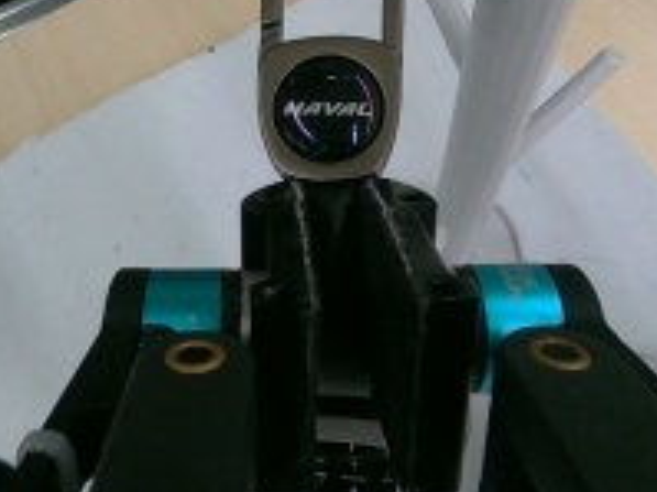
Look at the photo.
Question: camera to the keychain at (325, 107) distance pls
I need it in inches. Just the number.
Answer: 4.8

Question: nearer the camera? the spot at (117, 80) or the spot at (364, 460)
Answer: spot at (364, 460)

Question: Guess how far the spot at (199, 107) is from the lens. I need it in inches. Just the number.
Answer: 13.4

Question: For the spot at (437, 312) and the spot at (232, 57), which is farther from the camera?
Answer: spot at (232, 57)

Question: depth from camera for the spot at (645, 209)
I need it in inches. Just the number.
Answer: 12.0

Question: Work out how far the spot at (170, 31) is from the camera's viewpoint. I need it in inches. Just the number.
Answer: 14.6

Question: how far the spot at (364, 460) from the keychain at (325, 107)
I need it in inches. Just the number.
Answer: 2.3

